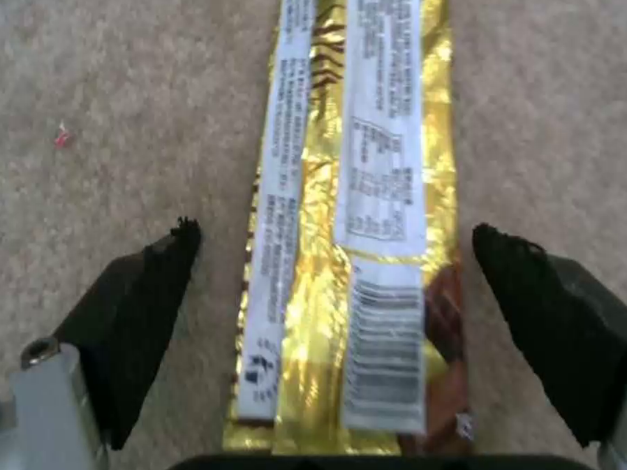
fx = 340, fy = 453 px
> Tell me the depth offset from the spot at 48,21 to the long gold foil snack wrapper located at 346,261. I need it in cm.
-2.6 centimeters
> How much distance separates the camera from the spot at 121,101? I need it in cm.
12.3 centimeters
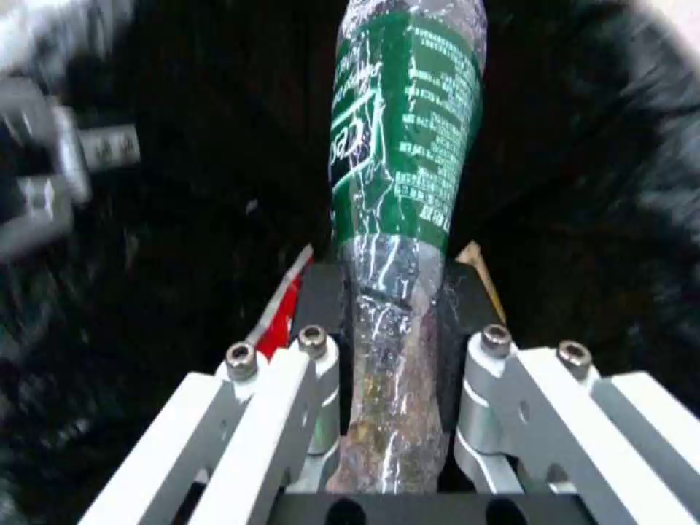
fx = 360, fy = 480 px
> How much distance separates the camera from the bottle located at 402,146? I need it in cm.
10.8 centimeters
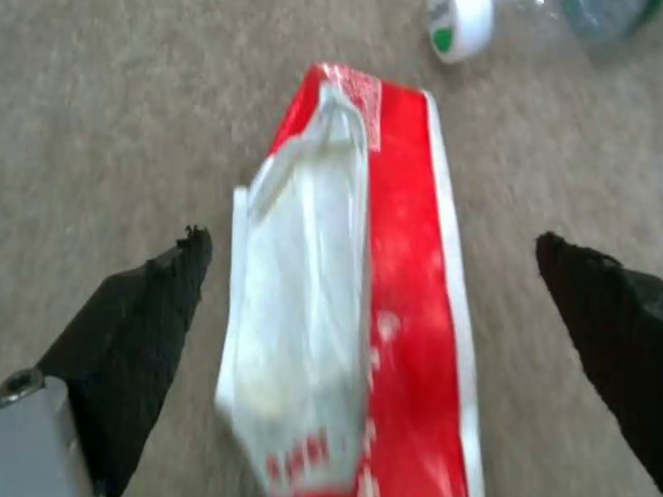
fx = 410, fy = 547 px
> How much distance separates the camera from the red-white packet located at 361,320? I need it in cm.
13.6 centimeters
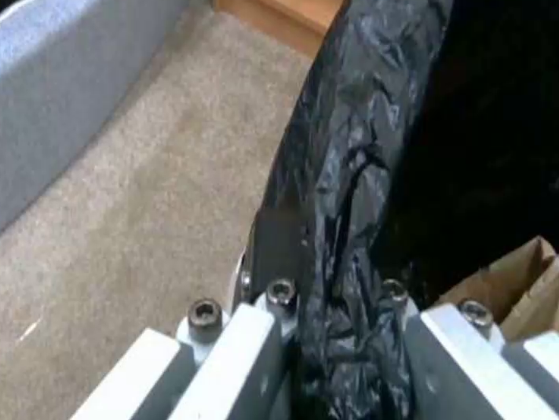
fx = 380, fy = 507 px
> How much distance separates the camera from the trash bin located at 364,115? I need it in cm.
11.0 centimeters
